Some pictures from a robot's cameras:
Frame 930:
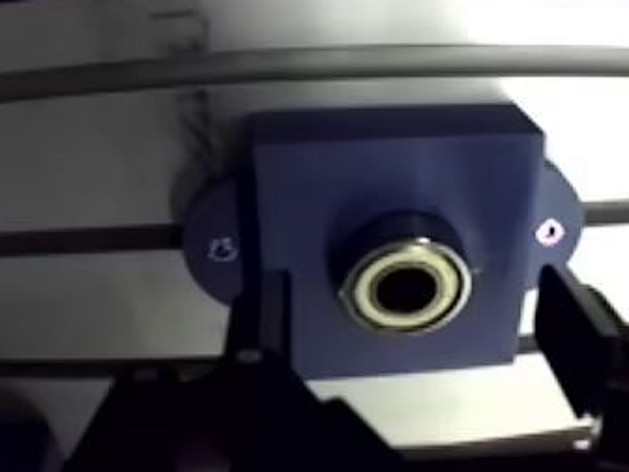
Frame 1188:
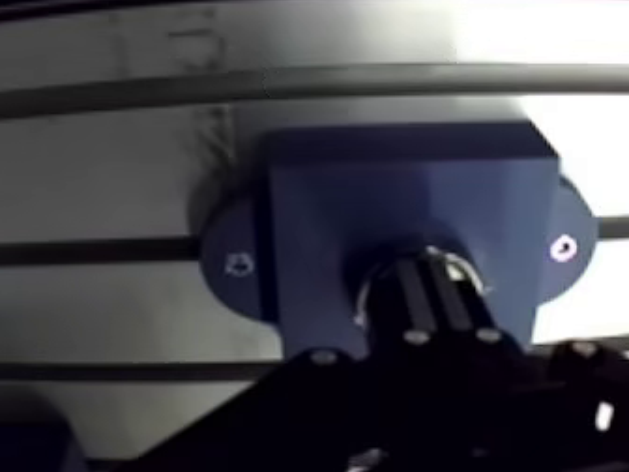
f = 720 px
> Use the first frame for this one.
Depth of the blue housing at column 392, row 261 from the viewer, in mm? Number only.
180
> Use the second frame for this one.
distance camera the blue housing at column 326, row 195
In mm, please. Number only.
179
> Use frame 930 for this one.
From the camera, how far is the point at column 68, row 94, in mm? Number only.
188
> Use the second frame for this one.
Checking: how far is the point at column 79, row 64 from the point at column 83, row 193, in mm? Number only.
40
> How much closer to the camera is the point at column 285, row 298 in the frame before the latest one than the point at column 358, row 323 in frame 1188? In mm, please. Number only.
39
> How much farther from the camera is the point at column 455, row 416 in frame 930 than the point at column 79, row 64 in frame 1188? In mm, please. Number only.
73
